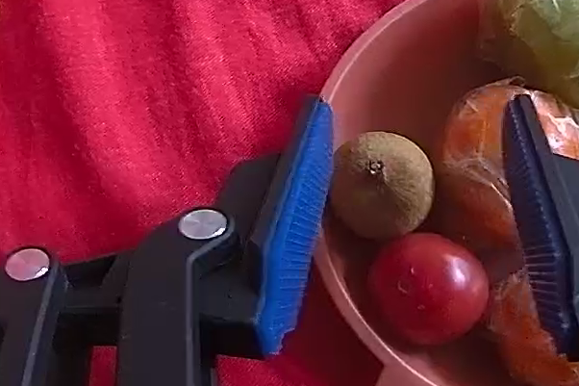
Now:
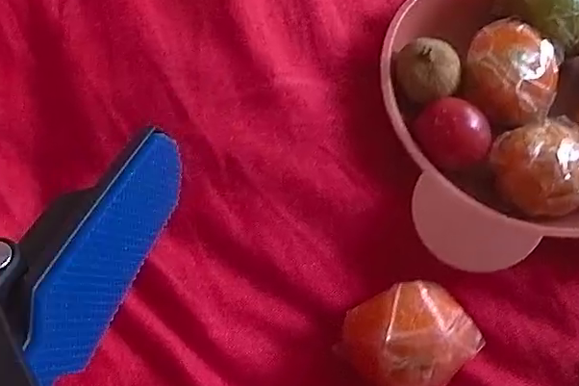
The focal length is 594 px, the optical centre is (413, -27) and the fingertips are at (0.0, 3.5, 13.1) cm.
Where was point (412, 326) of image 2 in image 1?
out of view
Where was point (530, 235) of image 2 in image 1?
out of view
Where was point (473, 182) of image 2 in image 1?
[463, 354]
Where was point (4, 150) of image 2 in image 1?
out of view
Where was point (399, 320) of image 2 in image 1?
out of view
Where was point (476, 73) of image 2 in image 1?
[460, 188]
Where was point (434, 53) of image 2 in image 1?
[388, 169]
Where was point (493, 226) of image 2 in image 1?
out of view
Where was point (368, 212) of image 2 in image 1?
out of view
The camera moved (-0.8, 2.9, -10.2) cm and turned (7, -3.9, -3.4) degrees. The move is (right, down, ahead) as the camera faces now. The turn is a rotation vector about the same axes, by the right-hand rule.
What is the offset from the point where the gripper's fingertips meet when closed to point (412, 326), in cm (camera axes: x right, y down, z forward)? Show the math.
Same point in image 1: out of view, so can't triangulate
Depth by eye ≈ 15.5 cm
Right of the camera ≈ 0.0 cm
Down from the camera ≈ 10.5 cm
From the fingertips = (right, down, depth) - fingertips = (0.0, 10.5, 15.5) - (0.0, 3.5, 13.1) = (0.0, 7.0, 2.4) cm
Between the fingers? no
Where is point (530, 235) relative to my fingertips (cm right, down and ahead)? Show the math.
Same point in image 1: out of view, so can't triangulate
Depth by eye ≈ 18.9 cm
Right of the camera ≈ 4.1 cm
Down from the camera ≈ 9.1 cm
From the fingertips = (right, down, depth) - fingertips = (4.1, 9.1, 18.9) - (0.0, 3.5, 13.1) = (4.1, 5.6, 5.8) cm
Between the fingers? no
